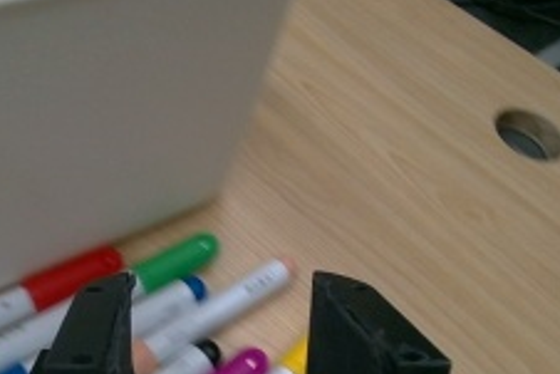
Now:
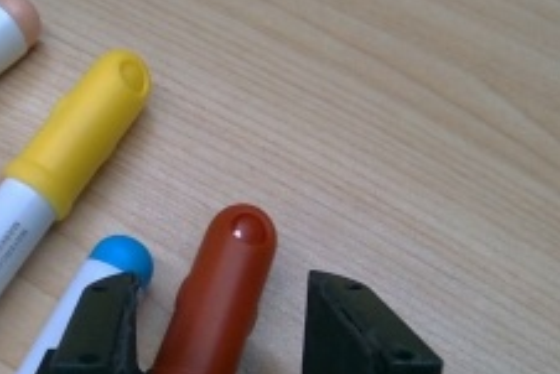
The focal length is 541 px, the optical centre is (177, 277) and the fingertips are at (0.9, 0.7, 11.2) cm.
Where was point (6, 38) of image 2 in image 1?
[283, 281]
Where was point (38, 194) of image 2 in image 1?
out of view
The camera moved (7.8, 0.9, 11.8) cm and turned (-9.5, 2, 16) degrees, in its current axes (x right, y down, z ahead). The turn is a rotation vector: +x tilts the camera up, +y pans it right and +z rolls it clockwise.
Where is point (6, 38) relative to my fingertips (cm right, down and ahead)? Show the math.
Same point in image 1: (283, 281)
Lens distortion: small
With the camera's turn undone = (283, 281) rotated by (9.5, -2, -16) degrees = (250, 165)
Shift in x = 250 - 6 = 244 px
Pixels from centre = 250 - 177 = 73 px
Depth = (focal length * move right - pixels from centre * move ahead) / shift = (541 * 7.8 - 73 * 11.8) / 244 = (4219.8 - 861.4) / 244 = 3358.4 / 244 = 13.8 cm
Right of the camera = (x - centre x) * depth / focal length = (6 - 177) * 13.8 / 541 = -4.4 cm
Down from the camera = (y - centre y) * depth / focal length = (38 - 277) * 13.8 / 541 = -6.1 cm
From the fingertips = (right, down, depth) - fingertips = (-4.4, -6.1, 13.8) - (0.9, 0.7, 11.2) = (-5.3, -6.8, 2.6) cm
Between the fingers? no
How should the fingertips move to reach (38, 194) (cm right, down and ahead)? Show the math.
Same point in image 1: out of view, so can't triangulate
Estimated depth ≈ 11.9 cm
Right of the camera = (x - centre x) * depth / focal length = (38 - 177) * 11.9 / 541 = -3.1 cm
Down from the camera = (y - centre y) * depth / focal length = (194 - 277) * 11.9 / 541 = -1.8 cm
From the fingertips = (right, down, depth) - fingertips = (-3.1, -1.8, 11.9) - (0.9, 0.7, 11.2) = (-4.0, -2.5, 0.7) cm
Between the fingers? no
